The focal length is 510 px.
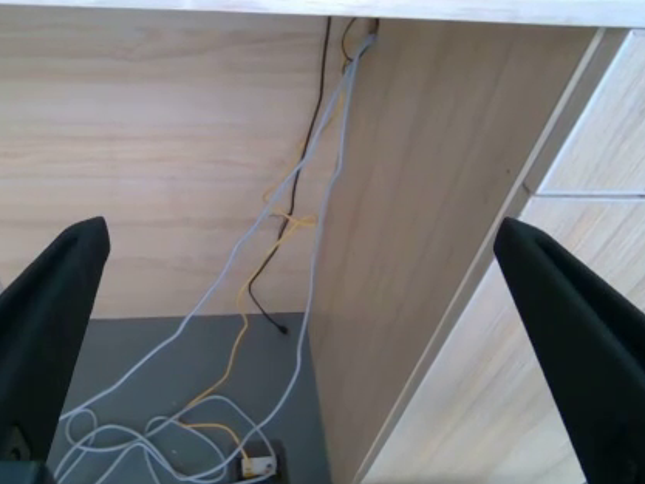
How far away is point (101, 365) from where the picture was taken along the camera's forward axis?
1071mm

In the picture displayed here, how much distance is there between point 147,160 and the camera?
34.77 inches

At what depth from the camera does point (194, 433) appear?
1012mm

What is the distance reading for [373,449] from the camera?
2.470ft

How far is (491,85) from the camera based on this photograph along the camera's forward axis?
1.496 feet

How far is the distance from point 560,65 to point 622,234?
0.159m

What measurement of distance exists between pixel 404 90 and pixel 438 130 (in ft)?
0.360

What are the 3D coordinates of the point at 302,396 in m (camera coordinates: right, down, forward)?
(-0.045, 0.332, 1.096)

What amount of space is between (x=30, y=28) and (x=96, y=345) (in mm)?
678

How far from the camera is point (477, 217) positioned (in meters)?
0.476

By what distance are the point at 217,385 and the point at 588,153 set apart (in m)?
0.888

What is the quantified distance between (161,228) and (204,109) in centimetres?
27.9

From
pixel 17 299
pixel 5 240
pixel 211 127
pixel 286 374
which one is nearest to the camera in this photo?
pixel 17 299

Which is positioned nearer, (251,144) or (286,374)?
(251,144)

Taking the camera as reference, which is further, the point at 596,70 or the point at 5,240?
the point at 5,240

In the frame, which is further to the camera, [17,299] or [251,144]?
[251,144]

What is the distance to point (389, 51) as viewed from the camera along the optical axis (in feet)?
2.227

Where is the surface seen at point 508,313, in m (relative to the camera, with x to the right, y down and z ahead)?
(0.176, 0.069, 0.513)

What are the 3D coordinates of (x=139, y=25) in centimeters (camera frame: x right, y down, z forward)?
(-26.3, -31.2, 72.7)

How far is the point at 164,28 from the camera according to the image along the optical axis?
2.416ft

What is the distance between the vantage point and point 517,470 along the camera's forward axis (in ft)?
2.745

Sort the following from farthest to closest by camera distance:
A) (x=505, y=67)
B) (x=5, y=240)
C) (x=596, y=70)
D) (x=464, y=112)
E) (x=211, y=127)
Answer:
(x=5, y=240) → (x=211, y=127) → (x=464, y=112) → (x=505, y=67) → (x=596, y=70)

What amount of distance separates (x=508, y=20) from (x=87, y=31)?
63.9 cm
